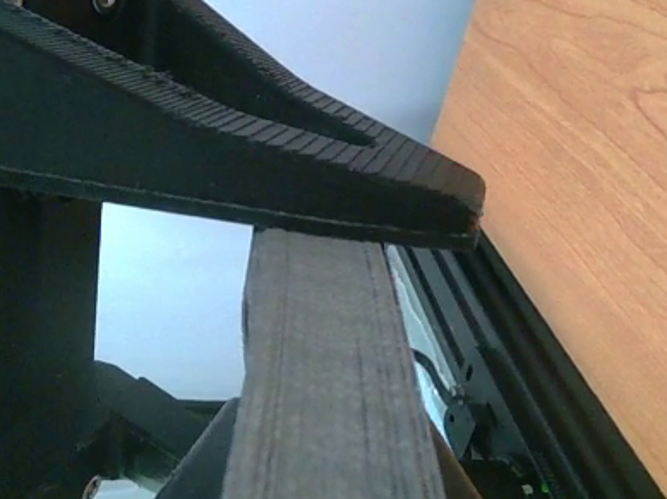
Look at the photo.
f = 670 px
(1) is the spot at pixel 311,182 behind the spot at pixel 138,57 depth-wise
Solution: no
(2) What is the distance between the camera and the spot at pixel 415,52? Answer in a sentence.
Solution: The z-distance from the camera to the spot at pixel 415,52 is 508 millimetres.
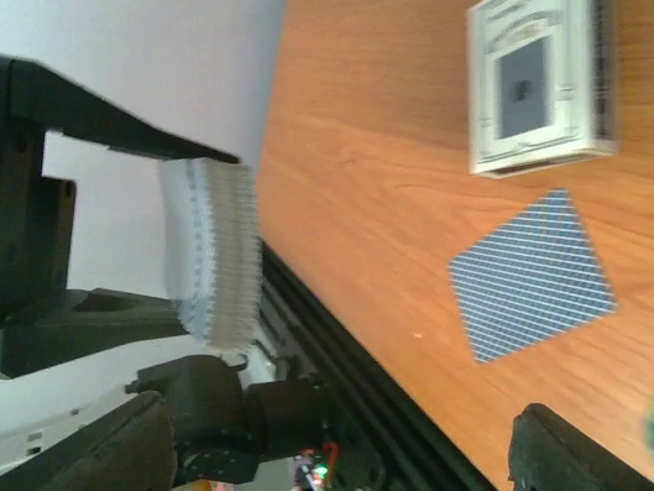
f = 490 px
(3) is the spot at pixel 464,396 behind the spot at pixel 312,124 depth-wise
Solution: no
(4) What is the distance between the camera and the spot at pixel 413,140? Answer in a sentence.
Solution: The z-distance from the camera to the spot at pixel 413,140 is 324 millimetres.
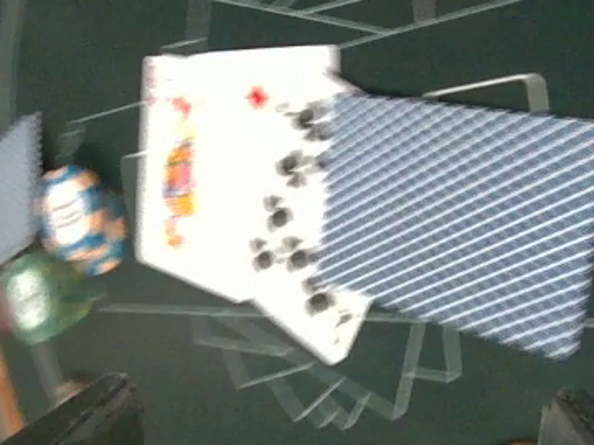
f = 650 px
(5) is the spot at pixel 99,434 behind the spot at pixel 230,407 depth-wise
Solution: no
(6) What is the distance between the camera and the spot at pixel 500,244? Answer in a sentence.
Solution: The z-distance from the camera to the spot at pixel 500,244 is 174 millimetres.
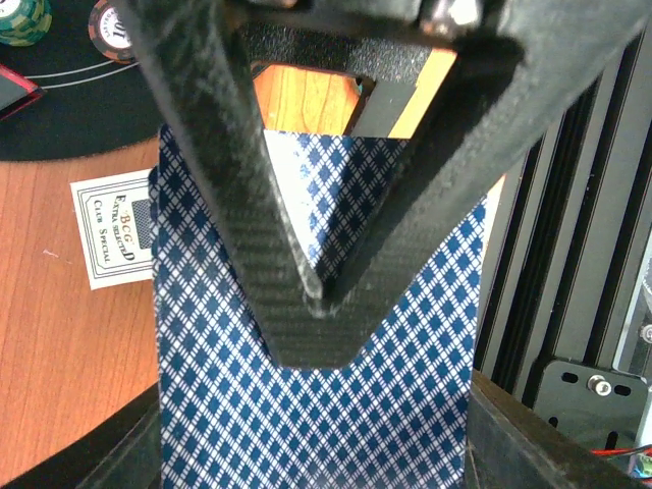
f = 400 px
(7) is the spot at pixel 90,390 behind the spot at pixel 322,200 depth-wise
Solution: yes
(8) What is the distance between the camera and the spot at pixel 151,137? Answer in a sentence.
Solution: The z-distance from the camera to the spot at pixel 151,137 is 251 millimetres.
